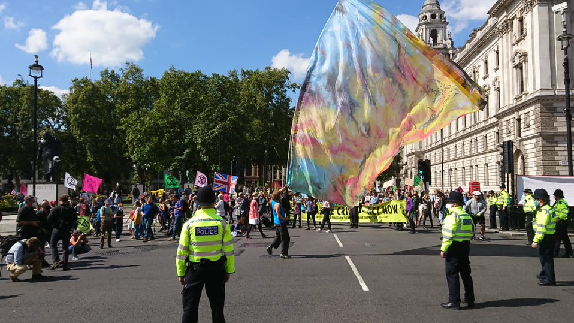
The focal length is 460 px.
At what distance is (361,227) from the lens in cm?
2293

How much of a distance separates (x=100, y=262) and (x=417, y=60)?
950 centimetres

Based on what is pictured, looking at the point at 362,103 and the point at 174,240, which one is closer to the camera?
the point at 362,103

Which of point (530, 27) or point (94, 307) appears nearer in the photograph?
point (94, 307)

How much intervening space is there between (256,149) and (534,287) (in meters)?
46.2

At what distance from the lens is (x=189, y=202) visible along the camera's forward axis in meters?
21.6

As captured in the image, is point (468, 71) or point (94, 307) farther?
point (468, 71)

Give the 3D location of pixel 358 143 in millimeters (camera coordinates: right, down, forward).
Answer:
(1452, -366, 9360)

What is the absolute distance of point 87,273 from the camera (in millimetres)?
10502

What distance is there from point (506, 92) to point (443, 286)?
50650mm

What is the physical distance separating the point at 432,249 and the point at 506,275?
424cm

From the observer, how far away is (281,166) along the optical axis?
206ft

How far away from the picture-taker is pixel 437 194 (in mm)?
22812

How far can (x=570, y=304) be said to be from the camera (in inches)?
277

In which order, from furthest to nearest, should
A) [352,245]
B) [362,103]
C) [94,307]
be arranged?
[352,245], [362,103], [94,307]

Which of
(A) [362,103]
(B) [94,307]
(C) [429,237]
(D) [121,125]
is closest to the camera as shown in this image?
(B) [94,307]

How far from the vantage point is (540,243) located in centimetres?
861

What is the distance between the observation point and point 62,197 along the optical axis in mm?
11097

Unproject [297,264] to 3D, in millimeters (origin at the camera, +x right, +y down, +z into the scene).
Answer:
(254, 2484, 11033)

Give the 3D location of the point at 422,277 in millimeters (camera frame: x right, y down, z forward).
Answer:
(2752, 2356, 9290)

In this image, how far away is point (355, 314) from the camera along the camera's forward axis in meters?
6.48

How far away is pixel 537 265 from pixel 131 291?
29.7ft

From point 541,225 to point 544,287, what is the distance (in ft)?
3.74
